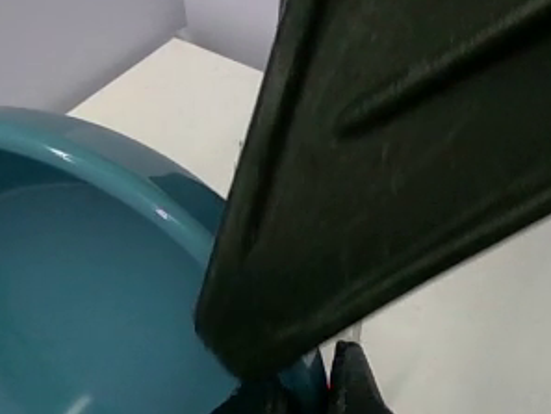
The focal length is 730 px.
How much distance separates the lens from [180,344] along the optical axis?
162 mm

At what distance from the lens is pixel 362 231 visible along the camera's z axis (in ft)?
0.31

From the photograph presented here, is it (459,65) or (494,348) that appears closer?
(459,65)

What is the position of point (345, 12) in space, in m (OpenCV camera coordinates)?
(0.009, -0.025, 0.095)

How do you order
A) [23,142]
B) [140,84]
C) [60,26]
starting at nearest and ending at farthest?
[23,142], [60,26], [140,84]

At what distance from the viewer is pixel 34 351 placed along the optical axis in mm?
172

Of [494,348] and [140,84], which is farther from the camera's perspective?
[140,84]

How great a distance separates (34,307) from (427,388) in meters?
0.40

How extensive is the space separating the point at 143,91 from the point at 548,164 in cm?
71.5

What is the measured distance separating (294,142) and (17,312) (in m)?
0.10

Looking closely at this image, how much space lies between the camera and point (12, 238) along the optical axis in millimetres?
161

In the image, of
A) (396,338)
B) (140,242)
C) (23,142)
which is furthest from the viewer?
(396,338)

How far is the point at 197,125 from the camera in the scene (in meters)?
0.74

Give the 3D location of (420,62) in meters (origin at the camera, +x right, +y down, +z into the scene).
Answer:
(0.018, -0.018, 0.092)

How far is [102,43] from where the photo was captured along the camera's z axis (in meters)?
0.77

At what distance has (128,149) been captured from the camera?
12.6 cm

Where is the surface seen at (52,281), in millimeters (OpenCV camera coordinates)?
(-49, 17, 165)

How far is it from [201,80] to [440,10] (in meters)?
0.71

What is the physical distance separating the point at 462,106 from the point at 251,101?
68.3 centimetres

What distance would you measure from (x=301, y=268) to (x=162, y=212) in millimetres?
26

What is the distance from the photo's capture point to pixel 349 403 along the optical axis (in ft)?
0.34

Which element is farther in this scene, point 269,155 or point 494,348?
point 494,348

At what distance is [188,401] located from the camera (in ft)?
0.54
